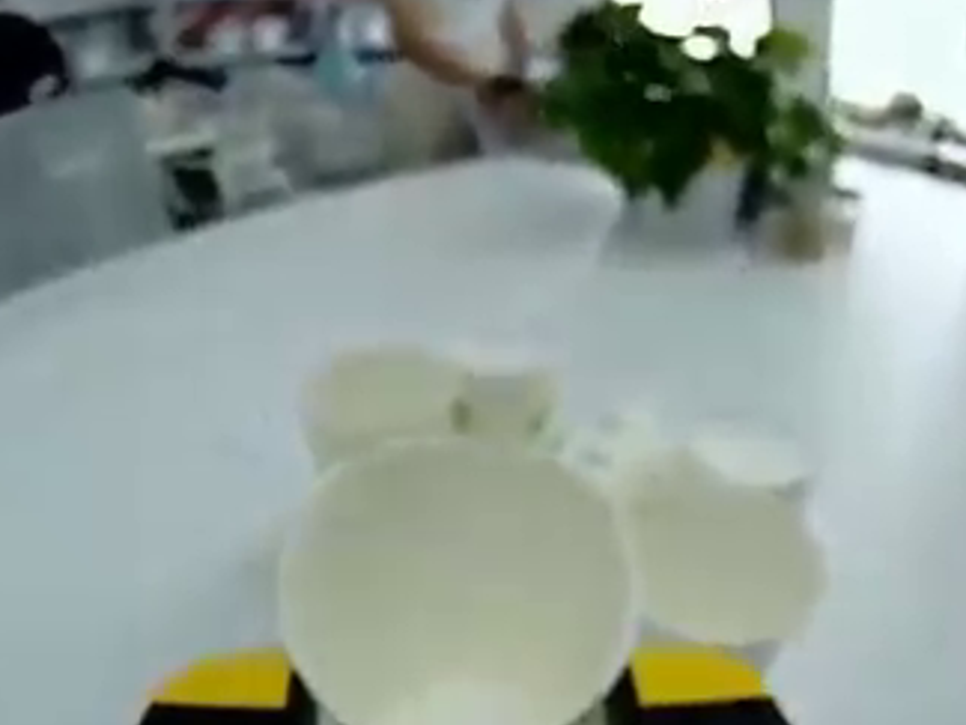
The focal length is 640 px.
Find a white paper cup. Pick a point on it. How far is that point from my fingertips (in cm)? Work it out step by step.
Where the fingertips would meet: at (428, 624), depth ≈ 12.4 cm
White paper cup: at (374, 392), depth ≈ 28.6 cm
Forward = object depth - fingertip depth = 28.6 - 12.4 = 16.2 cm
Right of the fingertips ≈ -2.7 cm
Down from the fingertips ≈ -4.4 cm
Distance = sqrt(forward^2 + right^2 + down^2) = sqrt(16.2^2 + (-2.7)^2 + (-4.4)^2) = 17.0 cm
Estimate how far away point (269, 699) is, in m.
0.088
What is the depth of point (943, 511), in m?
0.286
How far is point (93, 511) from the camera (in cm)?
33.8
